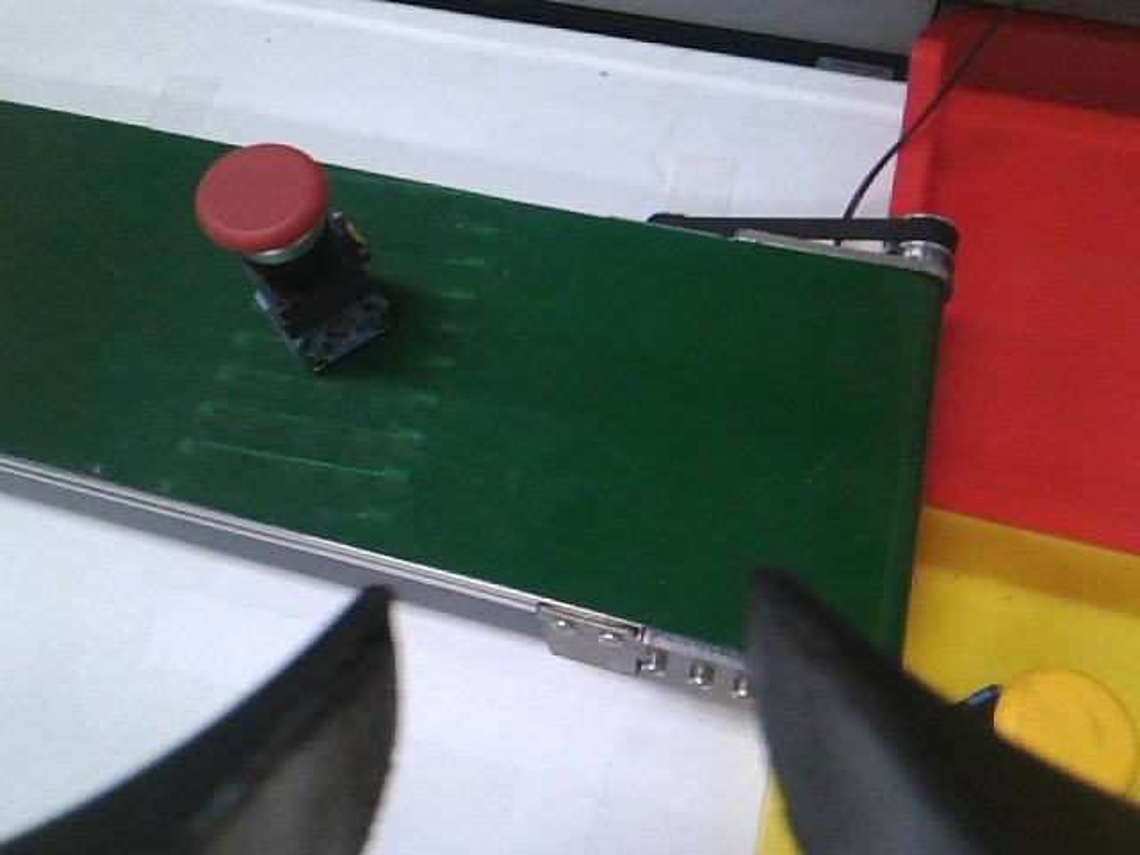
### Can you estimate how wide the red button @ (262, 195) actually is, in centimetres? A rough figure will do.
Close to 4 cm.

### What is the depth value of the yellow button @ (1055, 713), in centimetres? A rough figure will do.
25 cm or so.

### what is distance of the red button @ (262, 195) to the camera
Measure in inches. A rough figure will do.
Approximately 10 in.

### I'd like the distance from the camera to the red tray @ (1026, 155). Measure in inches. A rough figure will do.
The red tray @ (1026, 155) sits about 17 in away.

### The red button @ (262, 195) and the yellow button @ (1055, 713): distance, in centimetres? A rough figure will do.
Roughly 26 cm.

